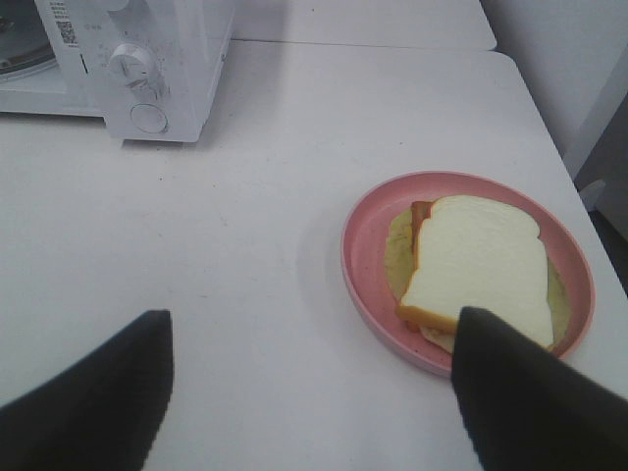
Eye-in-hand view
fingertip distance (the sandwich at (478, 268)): 0.293 metres
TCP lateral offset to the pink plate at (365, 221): 0.055 metres right
